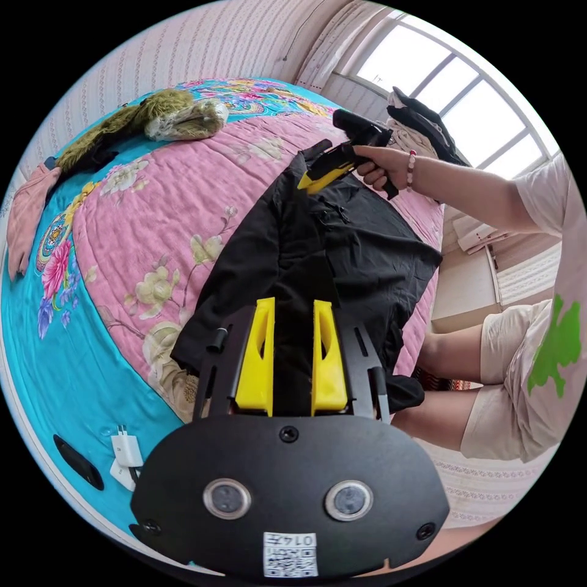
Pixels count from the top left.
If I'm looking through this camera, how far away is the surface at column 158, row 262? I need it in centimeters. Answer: 18.4
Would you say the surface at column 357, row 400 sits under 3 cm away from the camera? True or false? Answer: false
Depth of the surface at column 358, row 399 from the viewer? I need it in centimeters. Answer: 6.0
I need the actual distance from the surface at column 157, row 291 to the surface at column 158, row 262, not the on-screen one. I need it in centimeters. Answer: 4.2
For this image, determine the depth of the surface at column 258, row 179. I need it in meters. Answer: 0.277
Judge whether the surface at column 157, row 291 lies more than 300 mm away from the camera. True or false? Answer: false
